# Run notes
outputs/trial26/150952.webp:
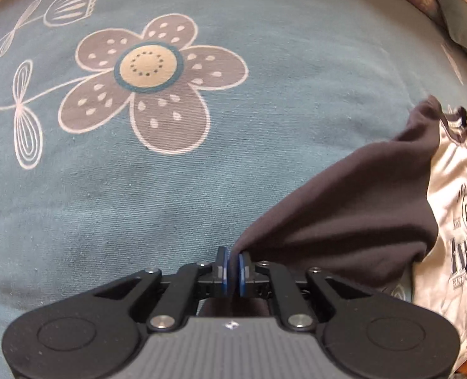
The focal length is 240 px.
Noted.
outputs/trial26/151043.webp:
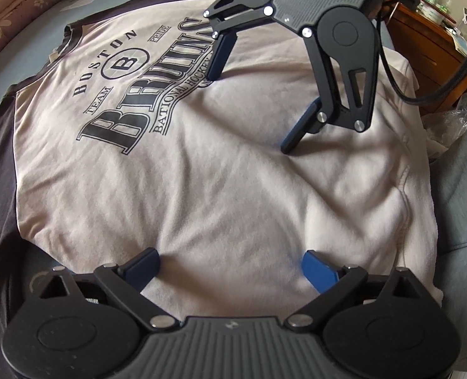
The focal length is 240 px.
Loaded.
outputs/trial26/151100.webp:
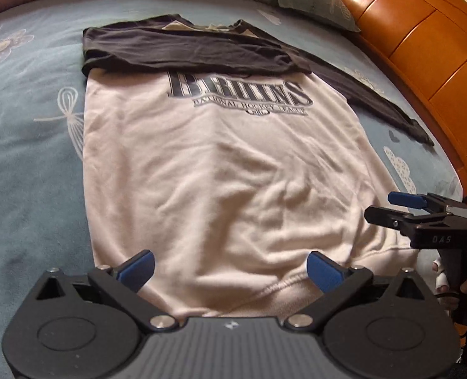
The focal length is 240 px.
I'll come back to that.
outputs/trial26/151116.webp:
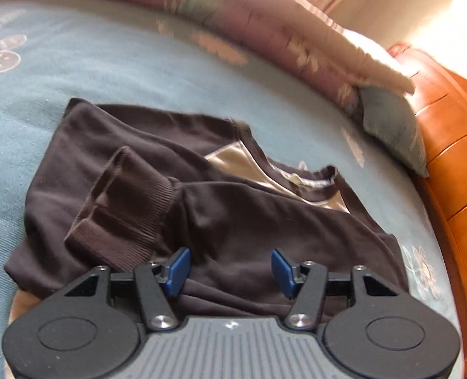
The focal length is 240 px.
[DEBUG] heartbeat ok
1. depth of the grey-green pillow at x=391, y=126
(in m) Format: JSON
{"estimate_m": 0.636}
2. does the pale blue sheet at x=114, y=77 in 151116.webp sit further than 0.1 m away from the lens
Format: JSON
{"estimate": true}
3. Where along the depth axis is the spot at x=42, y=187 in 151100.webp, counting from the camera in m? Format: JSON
{"estimate_m": 0.162}
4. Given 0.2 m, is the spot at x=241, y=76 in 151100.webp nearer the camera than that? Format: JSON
{"estimate": false}
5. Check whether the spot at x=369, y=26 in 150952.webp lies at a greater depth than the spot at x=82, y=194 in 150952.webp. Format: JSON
{"estimate": true}
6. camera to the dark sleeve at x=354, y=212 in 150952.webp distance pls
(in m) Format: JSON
{"estimate_m": 0.169}
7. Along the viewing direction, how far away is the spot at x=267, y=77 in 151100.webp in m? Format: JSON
{"estimate_m": 0.359}
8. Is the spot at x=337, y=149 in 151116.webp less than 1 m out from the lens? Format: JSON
{"estimate": true}
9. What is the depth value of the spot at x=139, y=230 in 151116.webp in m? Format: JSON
{"estimate_m": 0.133}
